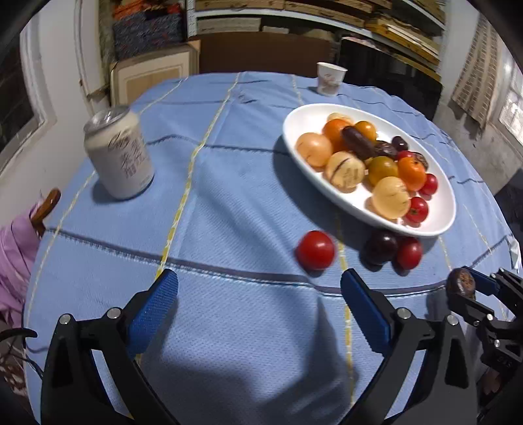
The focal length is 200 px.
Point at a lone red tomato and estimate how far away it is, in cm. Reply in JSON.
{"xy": [315, 250], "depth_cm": 13.9}
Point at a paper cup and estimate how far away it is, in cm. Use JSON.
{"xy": [329, 78], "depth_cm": 37.4}
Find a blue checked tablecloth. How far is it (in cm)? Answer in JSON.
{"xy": [229, 196], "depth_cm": 18.5}
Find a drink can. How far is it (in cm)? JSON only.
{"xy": [119, 154], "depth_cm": 14.6}
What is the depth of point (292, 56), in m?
0.944
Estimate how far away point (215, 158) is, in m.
0.224
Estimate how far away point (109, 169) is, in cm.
15.0
